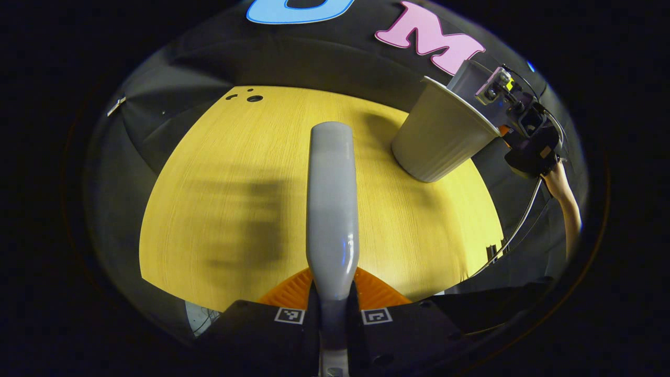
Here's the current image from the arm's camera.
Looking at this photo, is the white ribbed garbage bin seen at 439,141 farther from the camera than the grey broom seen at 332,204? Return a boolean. true
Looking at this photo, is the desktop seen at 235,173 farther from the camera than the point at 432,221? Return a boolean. false
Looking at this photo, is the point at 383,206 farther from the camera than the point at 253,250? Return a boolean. true
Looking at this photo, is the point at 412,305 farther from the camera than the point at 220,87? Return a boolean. false
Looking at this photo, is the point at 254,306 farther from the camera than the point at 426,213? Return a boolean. false
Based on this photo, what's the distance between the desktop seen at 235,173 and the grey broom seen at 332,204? approximately 25.6 cm
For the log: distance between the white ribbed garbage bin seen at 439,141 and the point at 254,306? approximately 38.1 cm
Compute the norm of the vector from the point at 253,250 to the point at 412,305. approximately 22.7 cm
